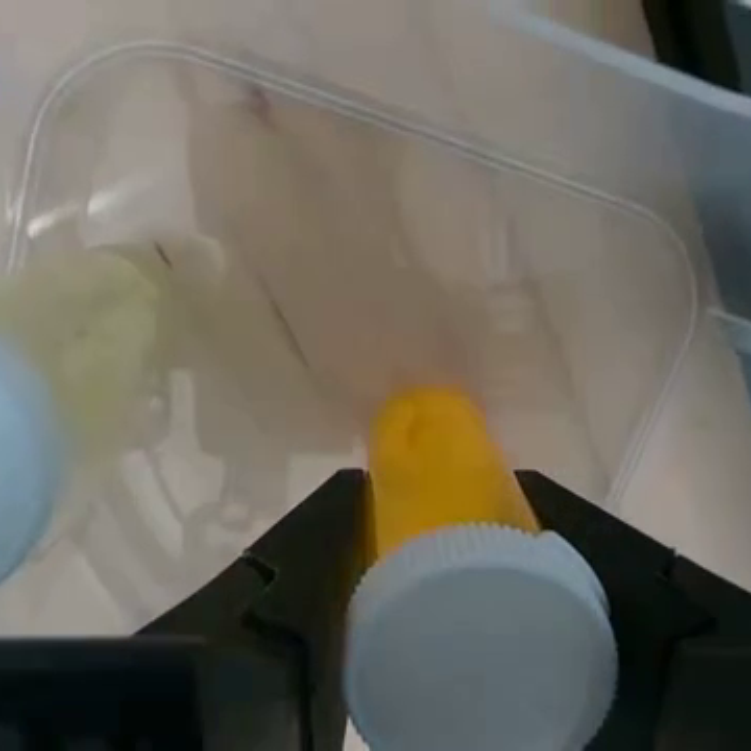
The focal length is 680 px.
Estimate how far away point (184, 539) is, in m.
0.134
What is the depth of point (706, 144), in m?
0.123
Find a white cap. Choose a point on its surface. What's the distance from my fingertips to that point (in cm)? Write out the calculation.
Where the fingertips would meet: pixel (447, 493), depth: about 10.9 cm
White cap: pixel (480, 653), depth: about 6.3 cm
Ahead = object depth - fingertip depth = 6.3 - 10.9 = -4.6 cm
Right of the fingertips: about -0.1 cm
Down from the fingertips: about 0.7 cm
Distance = sqrt(ahead^2 + right^2 + down^2) = sqrt((-4.6)^2 + (-0.1)^2 + 0.7^2) = 4.7 cm
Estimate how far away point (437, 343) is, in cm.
12.9
